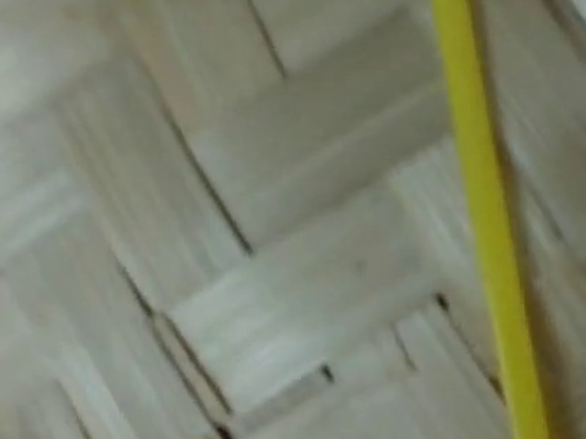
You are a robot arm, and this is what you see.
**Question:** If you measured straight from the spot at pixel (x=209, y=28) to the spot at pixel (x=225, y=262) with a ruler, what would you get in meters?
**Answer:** 0.028

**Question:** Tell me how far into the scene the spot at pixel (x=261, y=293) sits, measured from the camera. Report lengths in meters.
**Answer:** 0.147

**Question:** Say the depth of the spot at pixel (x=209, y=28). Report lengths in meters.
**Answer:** 0.152

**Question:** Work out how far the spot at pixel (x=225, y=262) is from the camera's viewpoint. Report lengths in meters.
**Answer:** 0.149

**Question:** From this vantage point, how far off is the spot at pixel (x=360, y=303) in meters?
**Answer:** 0.144

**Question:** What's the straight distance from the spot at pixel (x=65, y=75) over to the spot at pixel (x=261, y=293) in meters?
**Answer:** 0.035

